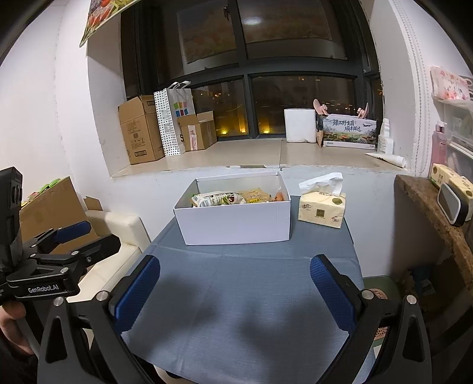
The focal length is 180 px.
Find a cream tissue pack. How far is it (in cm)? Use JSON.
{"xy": [322, 200], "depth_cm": 45.3}
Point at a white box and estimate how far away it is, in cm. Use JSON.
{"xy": [257, 221], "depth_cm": 43.1}
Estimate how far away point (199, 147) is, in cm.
98.1
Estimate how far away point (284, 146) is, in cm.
83.3
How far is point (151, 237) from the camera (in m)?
1.005
